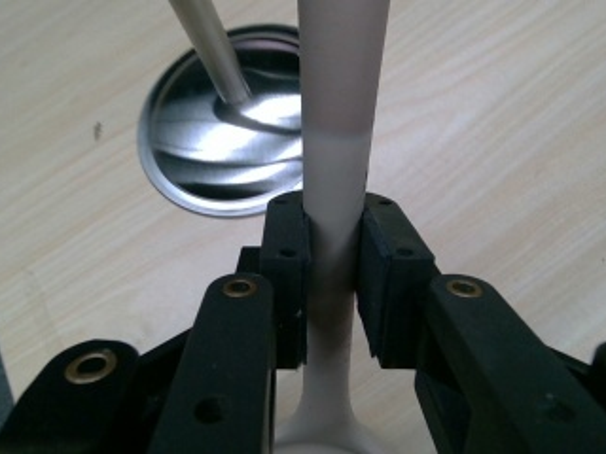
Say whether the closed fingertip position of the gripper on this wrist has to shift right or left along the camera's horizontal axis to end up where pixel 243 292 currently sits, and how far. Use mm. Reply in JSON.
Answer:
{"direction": "left", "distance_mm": 20}

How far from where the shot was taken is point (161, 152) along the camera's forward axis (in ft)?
0.876

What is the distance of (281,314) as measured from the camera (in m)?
0.082

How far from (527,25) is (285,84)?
0.156 meters

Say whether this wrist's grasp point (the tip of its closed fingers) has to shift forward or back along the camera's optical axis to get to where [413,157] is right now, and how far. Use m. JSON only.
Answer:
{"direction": "forward", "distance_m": 0.126}

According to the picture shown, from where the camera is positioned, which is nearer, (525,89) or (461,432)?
(461,432)

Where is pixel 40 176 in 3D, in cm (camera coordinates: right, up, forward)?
(-18.1, 3.5, 28.1)

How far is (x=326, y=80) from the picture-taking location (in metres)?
0.074

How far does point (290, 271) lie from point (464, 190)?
17.5cm

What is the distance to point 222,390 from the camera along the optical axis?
0.174ft

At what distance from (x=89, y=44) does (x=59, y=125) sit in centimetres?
7.5

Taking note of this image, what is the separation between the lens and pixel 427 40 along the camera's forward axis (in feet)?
0.867

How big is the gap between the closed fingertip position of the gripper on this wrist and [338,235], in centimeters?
1.7

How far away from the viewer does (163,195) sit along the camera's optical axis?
10.15 inches

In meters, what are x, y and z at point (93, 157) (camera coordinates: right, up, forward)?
(-0.143, 0.047, 0.279)

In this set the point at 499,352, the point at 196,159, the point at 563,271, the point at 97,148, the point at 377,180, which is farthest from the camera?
the point at 97,148

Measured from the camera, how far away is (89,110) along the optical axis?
0.295m

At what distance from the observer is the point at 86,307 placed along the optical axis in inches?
9.44

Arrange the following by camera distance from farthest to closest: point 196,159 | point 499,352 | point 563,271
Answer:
point 196,159, point 563,271, point 499,352

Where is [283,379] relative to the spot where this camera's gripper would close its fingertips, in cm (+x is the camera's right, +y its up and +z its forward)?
(-1.9, -7.5, 9.5)

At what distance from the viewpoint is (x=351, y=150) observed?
8.3 cm

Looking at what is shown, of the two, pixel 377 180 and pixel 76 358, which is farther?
pixel 377 180

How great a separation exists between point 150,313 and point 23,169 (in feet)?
0.499

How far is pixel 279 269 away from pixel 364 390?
14.3 cm

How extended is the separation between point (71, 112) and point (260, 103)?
5.74 inches

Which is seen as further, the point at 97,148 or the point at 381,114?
the point at 97,148

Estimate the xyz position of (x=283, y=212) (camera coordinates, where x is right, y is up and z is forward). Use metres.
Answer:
(-0.005, 0.003, 0.098)
